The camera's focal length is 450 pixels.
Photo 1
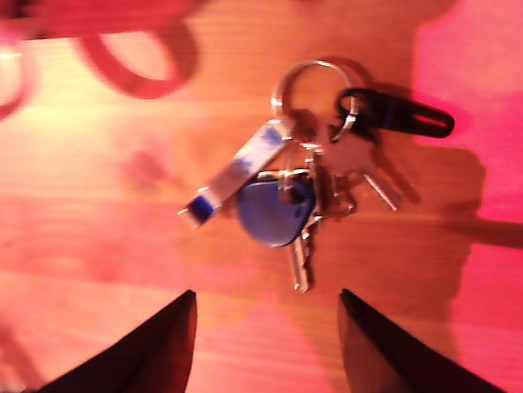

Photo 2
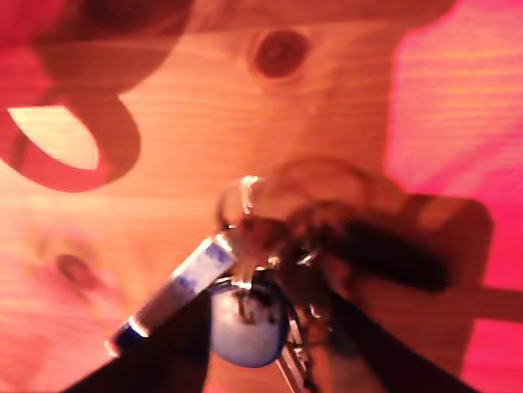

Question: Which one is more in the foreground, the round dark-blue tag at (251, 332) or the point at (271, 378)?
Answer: round dark-blue tag at (251, 332)

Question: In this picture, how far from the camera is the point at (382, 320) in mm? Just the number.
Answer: 140

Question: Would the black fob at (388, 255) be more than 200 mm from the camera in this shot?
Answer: No

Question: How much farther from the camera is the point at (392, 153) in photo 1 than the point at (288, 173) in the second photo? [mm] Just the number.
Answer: 42

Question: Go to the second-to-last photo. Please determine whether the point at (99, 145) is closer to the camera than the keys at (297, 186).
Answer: No

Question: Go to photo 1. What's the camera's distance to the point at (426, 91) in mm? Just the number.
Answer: 166

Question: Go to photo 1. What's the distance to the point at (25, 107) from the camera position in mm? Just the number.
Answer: 229

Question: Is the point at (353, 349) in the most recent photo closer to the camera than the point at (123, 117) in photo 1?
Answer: Yes

